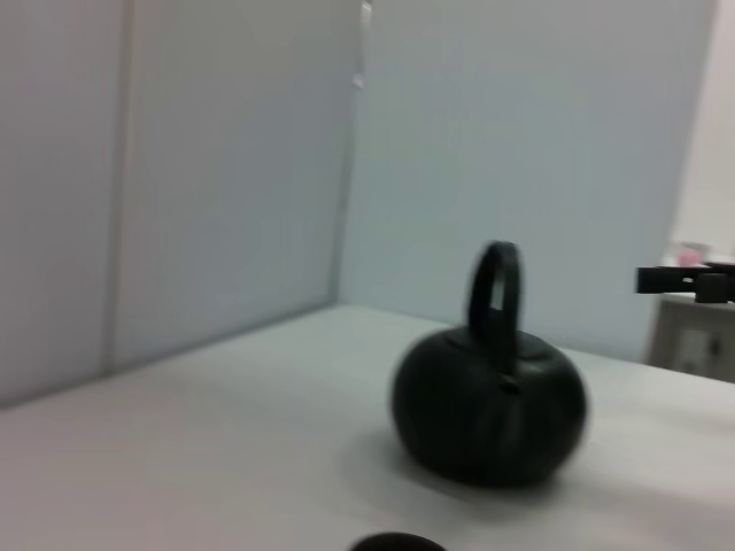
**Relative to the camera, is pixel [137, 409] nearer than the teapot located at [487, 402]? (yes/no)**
No

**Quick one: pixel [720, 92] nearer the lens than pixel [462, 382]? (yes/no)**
No

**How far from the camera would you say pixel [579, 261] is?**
82.6 cm

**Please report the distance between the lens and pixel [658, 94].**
76.6 cm

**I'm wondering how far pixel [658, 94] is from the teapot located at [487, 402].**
50.6 cm

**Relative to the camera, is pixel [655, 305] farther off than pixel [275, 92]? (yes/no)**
Yes

